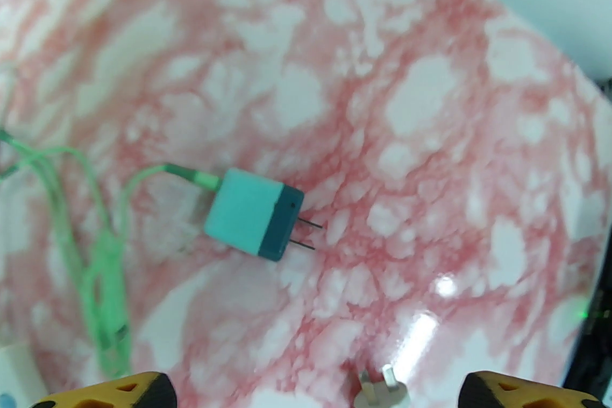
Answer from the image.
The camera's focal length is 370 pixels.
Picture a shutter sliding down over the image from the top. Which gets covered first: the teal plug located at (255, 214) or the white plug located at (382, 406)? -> the teal plug
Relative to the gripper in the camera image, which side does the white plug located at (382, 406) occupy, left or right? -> right
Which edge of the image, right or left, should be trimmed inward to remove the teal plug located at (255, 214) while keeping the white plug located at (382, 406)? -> left
